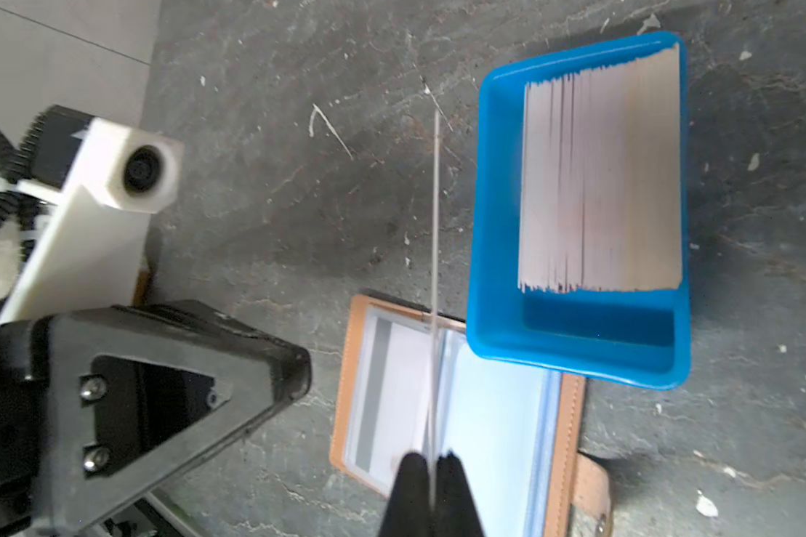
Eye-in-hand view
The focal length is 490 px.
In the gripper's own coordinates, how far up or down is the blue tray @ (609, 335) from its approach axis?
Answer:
down 7.0 centimetres
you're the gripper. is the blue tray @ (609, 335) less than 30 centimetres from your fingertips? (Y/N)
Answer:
Y
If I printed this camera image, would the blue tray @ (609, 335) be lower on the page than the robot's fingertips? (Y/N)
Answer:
N
